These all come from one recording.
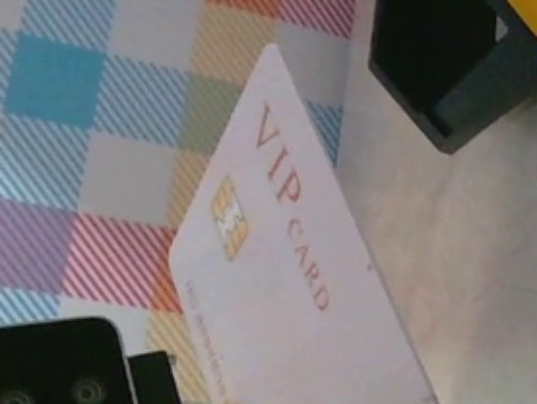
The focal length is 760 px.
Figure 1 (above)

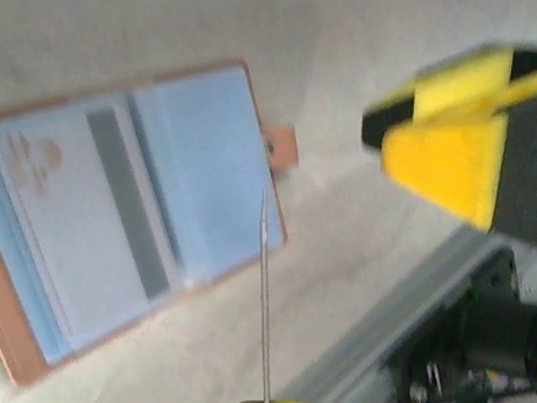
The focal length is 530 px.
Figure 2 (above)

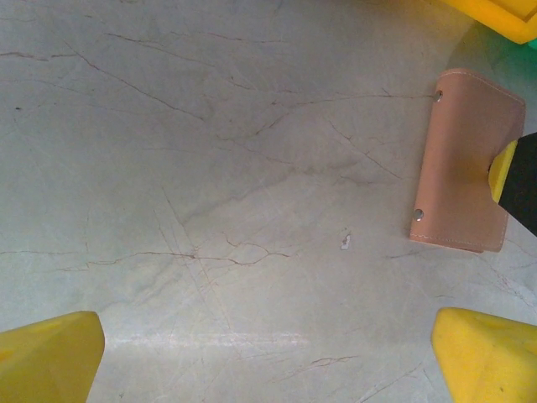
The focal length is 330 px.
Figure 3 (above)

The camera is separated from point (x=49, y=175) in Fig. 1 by 80.6 centimetres.
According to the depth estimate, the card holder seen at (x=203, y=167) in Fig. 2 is 25.7 centimetres from the camera.
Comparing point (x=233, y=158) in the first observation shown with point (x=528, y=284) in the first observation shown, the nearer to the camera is point (x=233, y=158) in the first observation shown.
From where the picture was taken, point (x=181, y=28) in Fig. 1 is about 87.7 centimetres away.
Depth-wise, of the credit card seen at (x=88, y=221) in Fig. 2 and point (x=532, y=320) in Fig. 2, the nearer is the credit card seen at (x=88, y=221) in Fig. 2.
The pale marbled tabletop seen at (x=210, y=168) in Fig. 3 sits 16.4 centimetres from the camera.
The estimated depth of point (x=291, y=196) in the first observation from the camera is 10.4 centimetres.
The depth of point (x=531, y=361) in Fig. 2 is 37.3 centimetres.
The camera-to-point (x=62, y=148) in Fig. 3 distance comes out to 14.1 centimetres.
